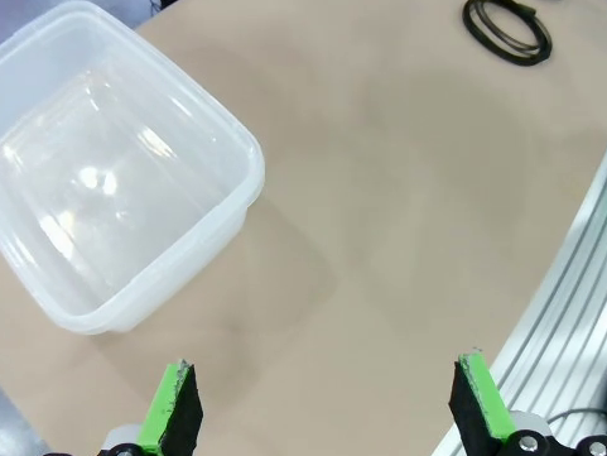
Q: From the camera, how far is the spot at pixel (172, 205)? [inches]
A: 17.8 in
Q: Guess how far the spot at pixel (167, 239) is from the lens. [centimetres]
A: 43.8 cm
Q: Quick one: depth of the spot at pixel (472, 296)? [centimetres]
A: 44.7 cm
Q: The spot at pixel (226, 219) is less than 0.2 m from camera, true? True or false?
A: false
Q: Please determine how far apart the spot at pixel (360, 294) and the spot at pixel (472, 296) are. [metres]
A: 0.120 m
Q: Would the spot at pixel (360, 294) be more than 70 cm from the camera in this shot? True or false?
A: false
